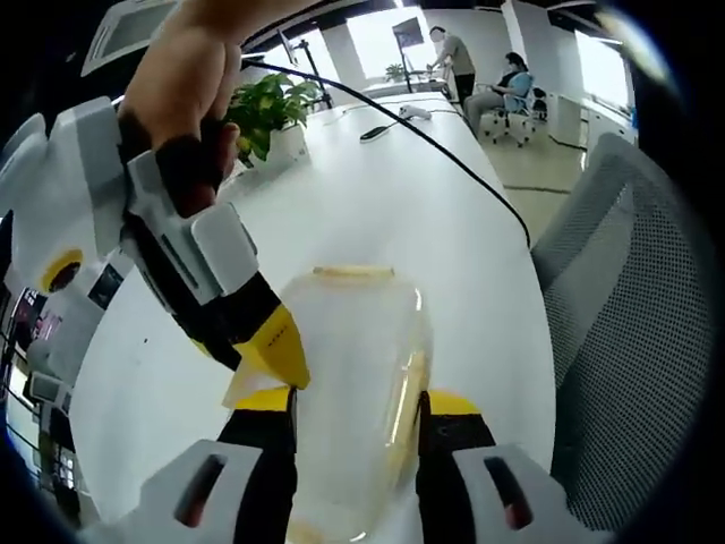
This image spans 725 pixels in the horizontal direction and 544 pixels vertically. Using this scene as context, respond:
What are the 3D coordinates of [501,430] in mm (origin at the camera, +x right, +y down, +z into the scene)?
(107, 112, 131)

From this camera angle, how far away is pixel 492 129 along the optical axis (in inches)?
92.41

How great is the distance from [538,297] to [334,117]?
1.31 m

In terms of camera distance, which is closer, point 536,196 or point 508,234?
point 508,234

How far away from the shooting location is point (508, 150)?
206.6 cm

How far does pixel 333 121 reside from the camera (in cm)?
97.4

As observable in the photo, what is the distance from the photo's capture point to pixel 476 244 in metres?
0.26

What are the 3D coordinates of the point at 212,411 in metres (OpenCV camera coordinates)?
(-0.163, 0.146, 0.201)

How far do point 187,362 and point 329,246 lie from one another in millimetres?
261

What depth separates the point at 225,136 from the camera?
8.7 cm

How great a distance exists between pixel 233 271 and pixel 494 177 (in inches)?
16.52

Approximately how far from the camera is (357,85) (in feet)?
12.80

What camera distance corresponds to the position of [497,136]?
7.330 ft

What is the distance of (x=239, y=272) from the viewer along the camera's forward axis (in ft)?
0.27

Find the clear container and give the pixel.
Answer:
(351, 374)

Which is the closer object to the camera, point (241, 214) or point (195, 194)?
point (195, 194)

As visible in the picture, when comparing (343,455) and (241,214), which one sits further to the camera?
(241,214)

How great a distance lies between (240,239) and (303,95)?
66.6 cm

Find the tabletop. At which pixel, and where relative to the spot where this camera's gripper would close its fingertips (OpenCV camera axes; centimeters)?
(374, 215), offset (2.5, -14.4, 21.5)
